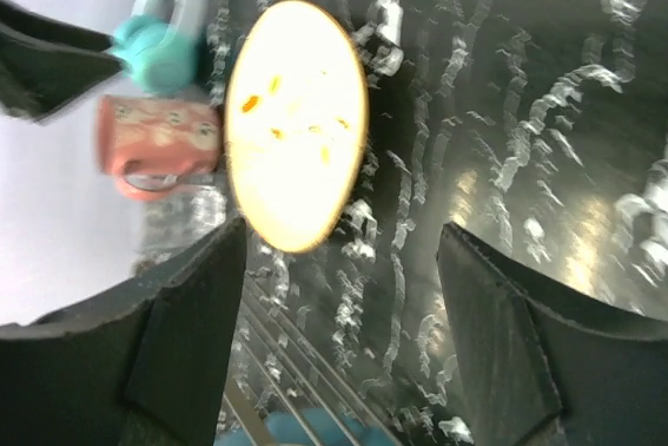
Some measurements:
> Which way should the gripper drift, left or right, to steer clear of the pink mug?
Right.
> A person stands in front of the camera, facing it. Which of their hands, left or right, is farther from the pink mug?
Left.
